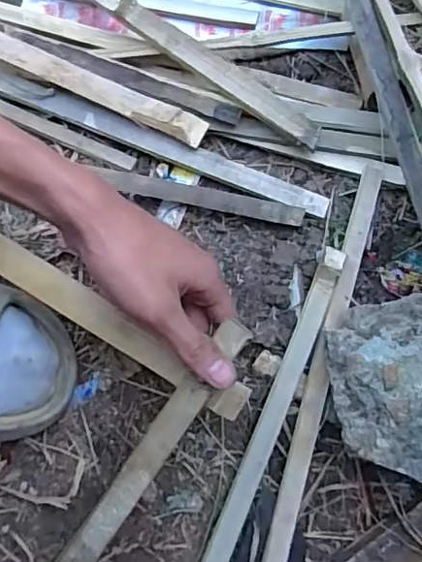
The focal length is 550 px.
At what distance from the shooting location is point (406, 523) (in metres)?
0.387

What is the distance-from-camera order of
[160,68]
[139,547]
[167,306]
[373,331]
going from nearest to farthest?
[167,306]
[373,331]
[139,547]
[160,68]

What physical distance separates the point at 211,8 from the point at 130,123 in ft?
0.469

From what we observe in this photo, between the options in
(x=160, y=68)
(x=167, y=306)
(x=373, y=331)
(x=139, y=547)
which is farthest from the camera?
(x=160, y=68)

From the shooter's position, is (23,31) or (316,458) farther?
(23,31)

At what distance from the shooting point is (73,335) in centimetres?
45.2

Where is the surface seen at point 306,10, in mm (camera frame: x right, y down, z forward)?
(88, -253, 476)

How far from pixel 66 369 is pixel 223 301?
0.142m

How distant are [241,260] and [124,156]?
0.142 metres

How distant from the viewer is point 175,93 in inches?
18.12

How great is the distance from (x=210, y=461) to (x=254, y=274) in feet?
0.472

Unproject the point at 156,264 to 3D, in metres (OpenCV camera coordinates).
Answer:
(-0.032, -0.011, 0.332)

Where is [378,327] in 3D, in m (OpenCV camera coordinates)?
(0.116, 0.031, 0.378)

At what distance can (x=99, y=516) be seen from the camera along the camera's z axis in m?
0.367

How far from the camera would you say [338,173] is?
45.0 centimetres

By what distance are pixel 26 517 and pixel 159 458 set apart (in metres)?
0.135

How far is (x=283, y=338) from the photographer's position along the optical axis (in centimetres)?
43.2

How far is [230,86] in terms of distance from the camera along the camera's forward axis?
444 mm

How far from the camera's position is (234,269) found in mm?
452

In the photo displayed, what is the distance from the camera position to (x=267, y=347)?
1.413 feet

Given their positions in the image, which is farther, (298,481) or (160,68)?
(160,68)

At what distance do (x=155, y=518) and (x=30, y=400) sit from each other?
125mm

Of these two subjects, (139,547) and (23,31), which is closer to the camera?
(139,547)
